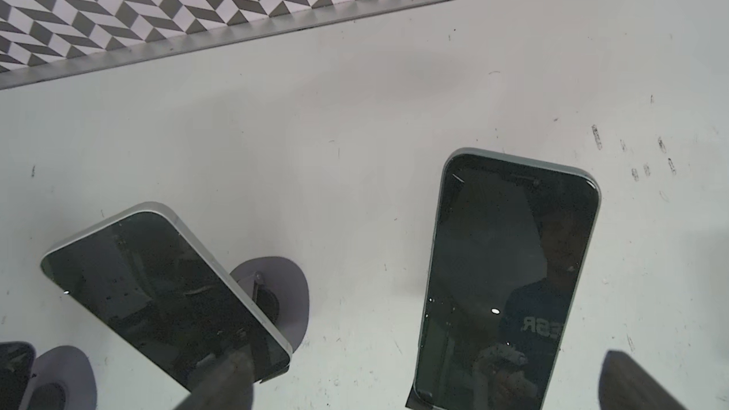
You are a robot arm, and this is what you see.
Operator: Does a leftward nudge carry the phone seen at (517, 208) away from the centre or toward the centre of the image?
Robot: toward the centre
Operator: Would a leftward sideways sweep of the gripper, in the camera's view, be the direction that could clip the phone seen at (517, 208)?
Robot: no
